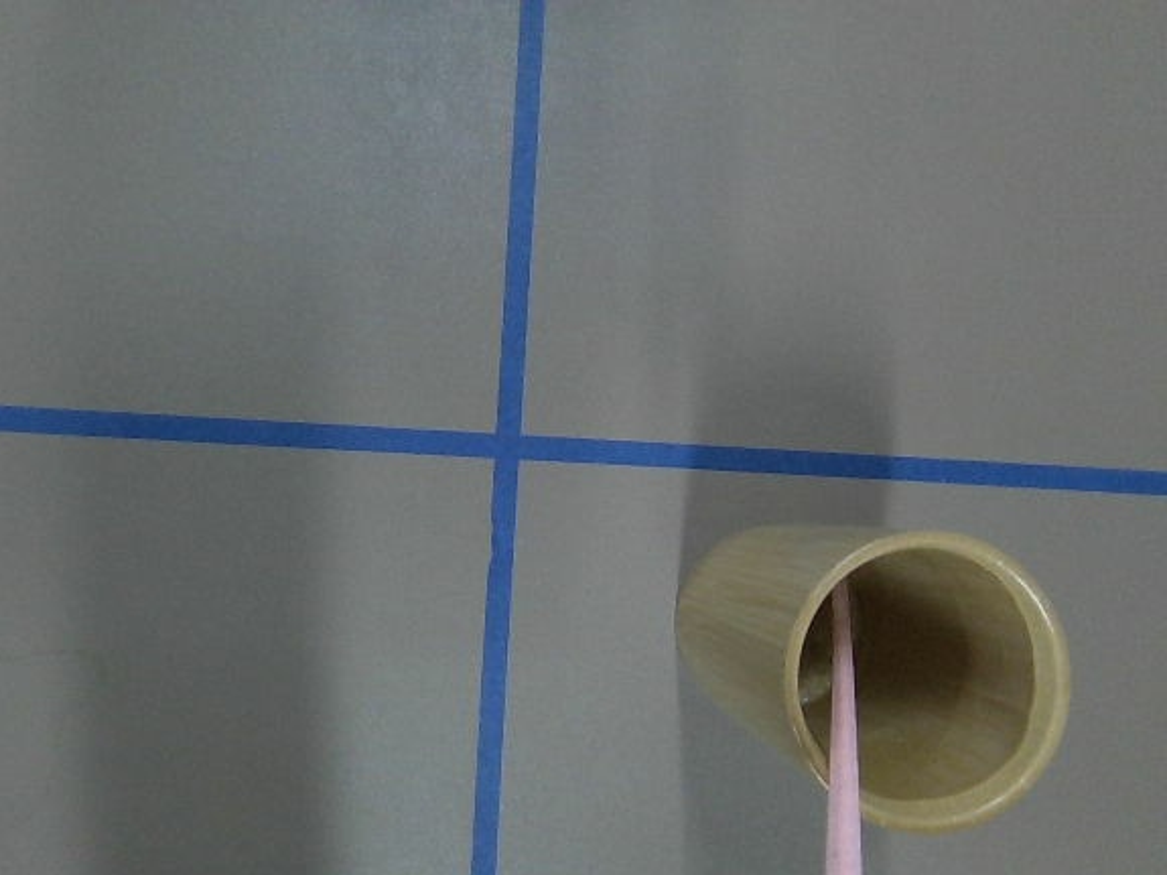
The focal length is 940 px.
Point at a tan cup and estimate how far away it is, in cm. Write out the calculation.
Position in the image: (960, 650)
Opposite edges: (739, 535), (1043, 769)
Size in pixels = √((1043 - 739)² + (769 - 535)²) = 384 px
True size ≈ 12.9 cm
Distance from the camera = focal length × true size / size in pixels = 940 × 12.9 / 384 = 31.6 cm
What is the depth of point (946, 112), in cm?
39.0
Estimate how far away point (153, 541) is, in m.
0.367
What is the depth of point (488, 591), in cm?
37.6
